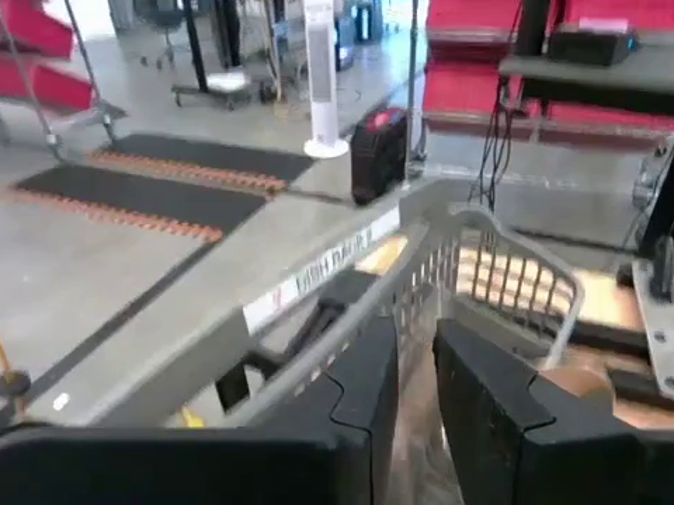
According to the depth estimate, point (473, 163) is 2.40 m from the camera.
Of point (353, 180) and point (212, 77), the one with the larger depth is point (212, 77).
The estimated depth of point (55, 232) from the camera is 2.25 m.
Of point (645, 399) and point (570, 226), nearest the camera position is point (645, 399).
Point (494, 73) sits 1.86 m from the camera.
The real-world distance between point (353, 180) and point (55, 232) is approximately 1.43 m.
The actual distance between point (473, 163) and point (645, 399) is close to 2.21 m.
